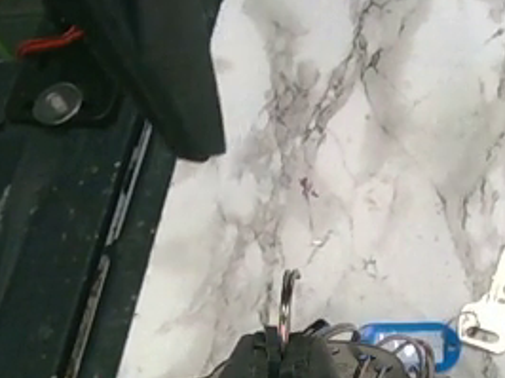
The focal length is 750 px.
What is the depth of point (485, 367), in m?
0.319
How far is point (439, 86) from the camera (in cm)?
39.4
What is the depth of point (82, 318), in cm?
37.4
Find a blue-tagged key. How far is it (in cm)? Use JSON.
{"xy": [439, 337], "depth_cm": 32.6}
